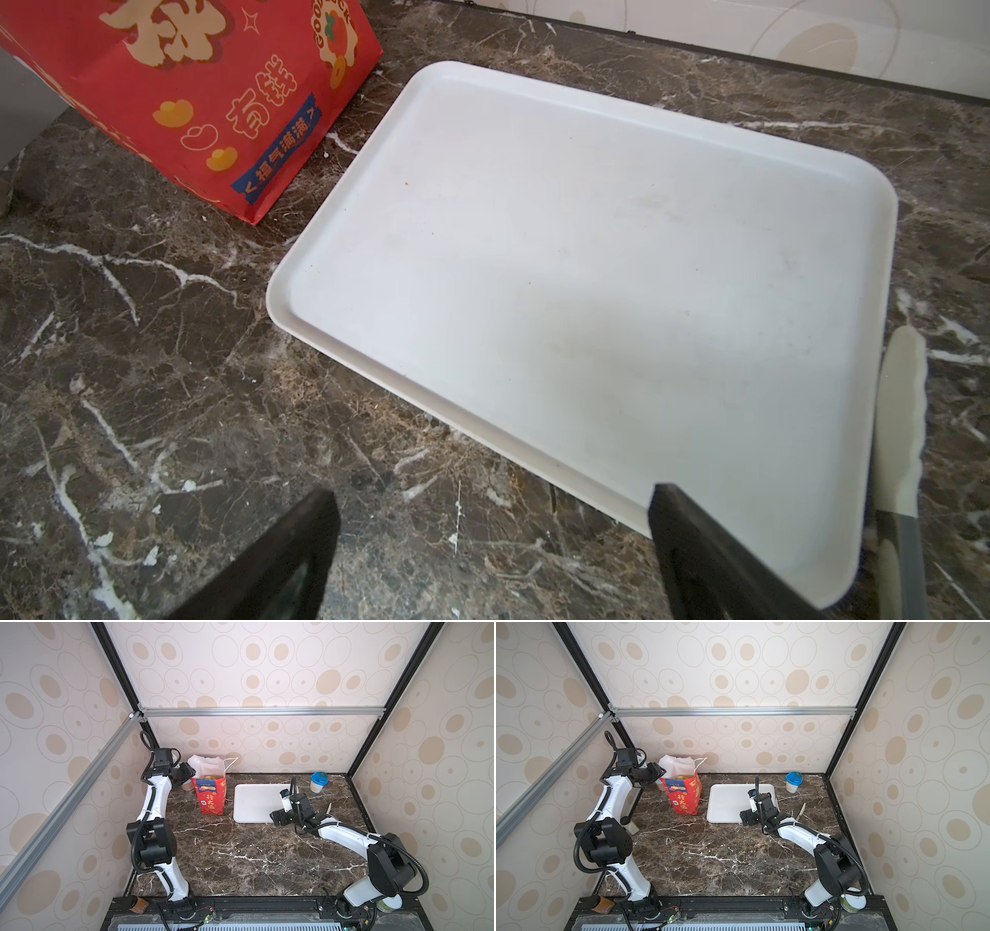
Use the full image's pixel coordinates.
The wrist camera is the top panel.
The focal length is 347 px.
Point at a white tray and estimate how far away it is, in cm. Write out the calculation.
Location: (589, 242)
Edge pixels: (343, 177), (874, 396)
Size in the image = √((874 − 343)² + (396 − 177)²) = 574 px
Real size ≈ 38.1 cm
Distance = focal length × real size / size in the image = 347 × 38.1 / 574 = 23.0 cm
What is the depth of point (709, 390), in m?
0.207
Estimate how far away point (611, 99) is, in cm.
28.5
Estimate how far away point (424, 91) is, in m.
0.329
